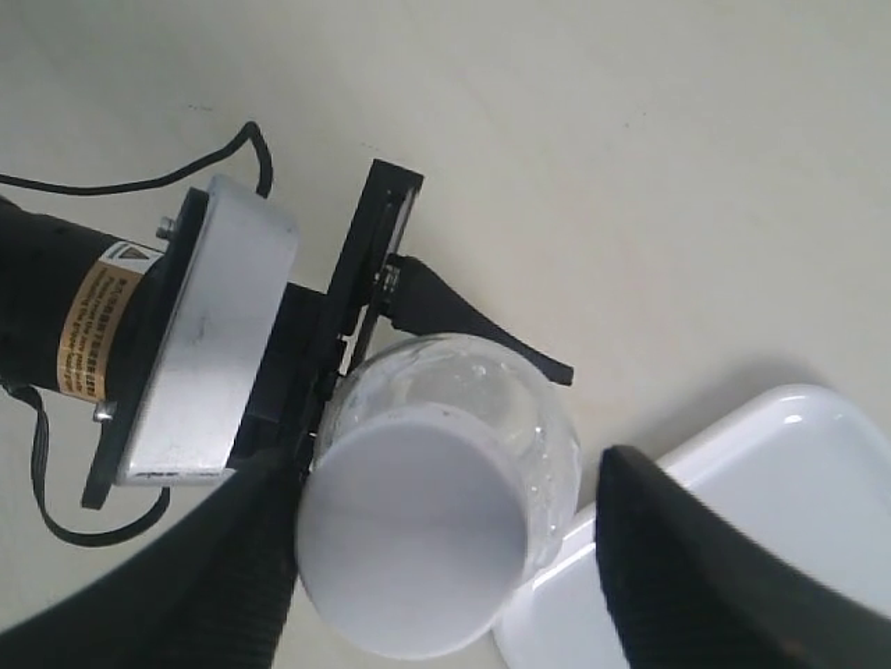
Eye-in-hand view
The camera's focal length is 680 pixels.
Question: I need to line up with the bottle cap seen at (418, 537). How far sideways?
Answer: 0.005 m left

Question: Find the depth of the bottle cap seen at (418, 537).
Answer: around 0.098 m

